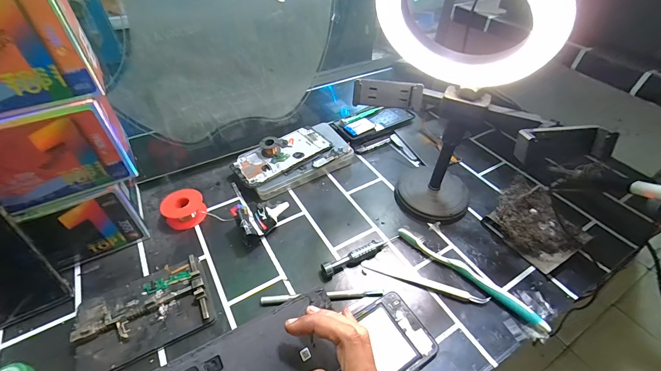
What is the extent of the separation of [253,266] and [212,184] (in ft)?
0.557

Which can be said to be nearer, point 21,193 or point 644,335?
point 21,193

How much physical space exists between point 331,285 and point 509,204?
255 millimetres

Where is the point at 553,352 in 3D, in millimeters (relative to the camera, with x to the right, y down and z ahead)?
(759, 569, 1031)

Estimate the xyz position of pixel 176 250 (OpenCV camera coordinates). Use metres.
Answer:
(-0.199, 0.084, 0.392)

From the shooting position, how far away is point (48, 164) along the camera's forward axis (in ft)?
0.970

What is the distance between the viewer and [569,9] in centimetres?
20.0

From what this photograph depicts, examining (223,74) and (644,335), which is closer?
(223,74)

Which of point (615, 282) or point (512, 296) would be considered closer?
point (512, 296)

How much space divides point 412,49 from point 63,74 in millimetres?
321

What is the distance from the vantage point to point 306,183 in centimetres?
48.0

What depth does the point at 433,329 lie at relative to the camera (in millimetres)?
328

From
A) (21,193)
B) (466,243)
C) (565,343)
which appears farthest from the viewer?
(565,343)

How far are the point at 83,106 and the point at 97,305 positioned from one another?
213 mm

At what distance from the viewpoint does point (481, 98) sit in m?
0.339

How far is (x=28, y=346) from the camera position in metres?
0.306

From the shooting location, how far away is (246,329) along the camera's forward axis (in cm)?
23.9

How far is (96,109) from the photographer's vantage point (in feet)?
0.952

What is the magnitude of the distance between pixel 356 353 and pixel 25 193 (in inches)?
13.79

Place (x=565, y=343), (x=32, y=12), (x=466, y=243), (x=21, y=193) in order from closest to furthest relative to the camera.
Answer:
(x=32, y=12) < (x=21, y=193) < (x=466, y=243) < (x=565, y=343)

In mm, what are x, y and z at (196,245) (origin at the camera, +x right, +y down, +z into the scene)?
(-175, 79, 396)

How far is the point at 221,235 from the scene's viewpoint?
1.339 ft

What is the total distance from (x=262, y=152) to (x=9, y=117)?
11.11 inches
